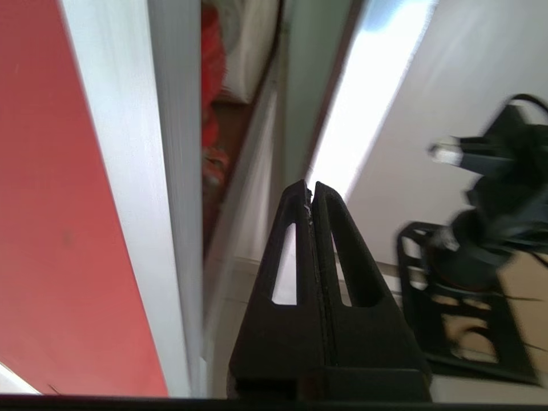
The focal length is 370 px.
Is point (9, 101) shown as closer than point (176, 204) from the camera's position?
Yes

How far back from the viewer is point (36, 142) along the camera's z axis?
0.134 meters

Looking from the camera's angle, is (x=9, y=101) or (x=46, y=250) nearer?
(x=9, y=101)

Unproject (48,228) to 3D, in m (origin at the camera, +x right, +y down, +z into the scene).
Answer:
(-0.103, 0.010, 0.170)

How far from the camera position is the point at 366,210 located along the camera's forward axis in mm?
1093

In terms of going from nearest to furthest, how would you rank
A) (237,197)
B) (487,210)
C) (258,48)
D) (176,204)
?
(176,204) < (487,210) < (237,197) < (258,48)

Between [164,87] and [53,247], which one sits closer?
[164,87]

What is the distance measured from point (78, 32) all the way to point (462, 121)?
916 millimetres

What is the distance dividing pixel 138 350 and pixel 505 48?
2.762ft

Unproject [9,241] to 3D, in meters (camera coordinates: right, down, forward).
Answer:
(-0.131, 0.018, 0.183)

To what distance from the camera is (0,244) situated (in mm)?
186

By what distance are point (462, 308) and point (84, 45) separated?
1.721 ft

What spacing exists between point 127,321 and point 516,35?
0.841 meters

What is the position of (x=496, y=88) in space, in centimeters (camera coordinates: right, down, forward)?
(48.1, -25.2, 79.4)

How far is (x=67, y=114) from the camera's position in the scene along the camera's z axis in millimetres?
123

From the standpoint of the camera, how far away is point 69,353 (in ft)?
0.927

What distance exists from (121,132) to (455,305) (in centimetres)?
49.8

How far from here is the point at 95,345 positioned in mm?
265

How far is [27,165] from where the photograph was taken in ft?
0.468

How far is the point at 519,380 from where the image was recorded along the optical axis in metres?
0.441

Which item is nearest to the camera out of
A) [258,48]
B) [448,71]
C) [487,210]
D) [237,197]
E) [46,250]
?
[46,250]

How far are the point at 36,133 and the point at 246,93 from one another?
0.474 meters

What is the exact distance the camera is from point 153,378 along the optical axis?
0.301m
